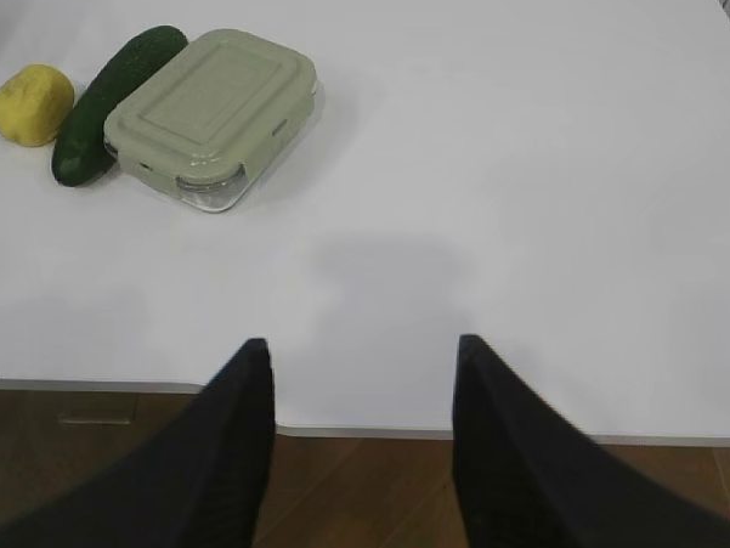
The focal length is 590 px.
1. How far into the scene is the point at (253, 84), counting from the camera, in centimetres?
Roughly 40.4 cm.
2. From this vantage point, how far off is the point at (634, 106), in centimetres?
Estimated at 48.6 cm.
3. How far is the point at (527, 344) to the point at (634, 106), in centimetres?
Approximately 24.7 cm.
